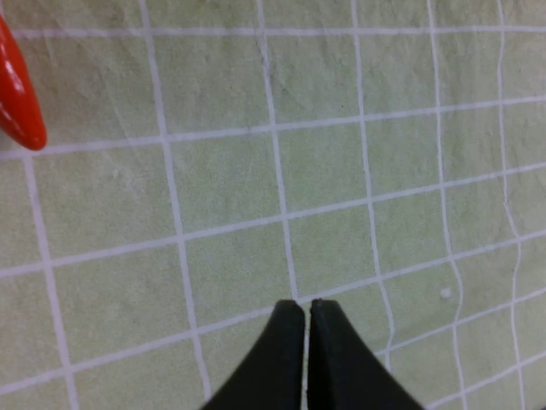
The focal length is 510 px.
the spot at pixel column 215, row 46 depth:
0.21 m
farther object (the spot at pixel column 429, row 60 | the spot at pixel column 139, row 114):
the spot at pixel column 429, row 60
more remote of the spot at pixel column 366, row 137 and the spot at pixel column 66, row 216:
the spot at pixel column 366, row 137
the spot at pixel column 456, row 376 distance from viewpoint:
0.28 m
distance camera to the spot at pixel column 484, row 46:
0.28 m
